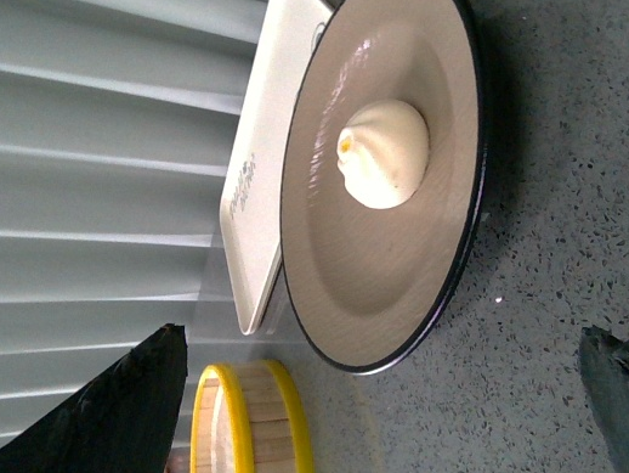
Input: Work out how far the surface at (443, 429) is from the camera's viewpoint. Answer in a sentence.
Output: The surface at (443, 429) sits about 255 millimeters away.
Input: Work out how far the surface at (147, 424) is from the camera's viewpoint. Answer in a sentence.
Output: The surface at (147, 424) sits about 87 millimeters away.
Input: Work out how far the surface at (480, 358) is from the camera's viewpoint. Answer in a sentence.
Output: The surface at (480, 358) sits about 233 millimeters away.
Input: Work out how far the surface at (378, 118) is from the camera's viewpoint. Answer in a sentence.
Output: The surface at (378, 118) sits about 243 millimeters away.
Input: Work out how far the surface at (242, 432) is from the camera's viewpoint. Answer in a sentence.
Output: The surface at (242, 432) sits about 398 millimeters away.
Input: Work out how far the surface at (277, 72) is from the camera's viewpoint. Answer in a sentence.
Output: The surface at (277, 72) sits about 566 millimeters away.
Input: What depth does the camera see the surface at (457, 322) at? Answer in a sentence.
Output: The depth is 251 millimeters.
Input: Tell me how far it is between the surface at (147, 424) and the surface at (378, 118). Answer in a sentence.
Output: That's roughly 192 millimeters.
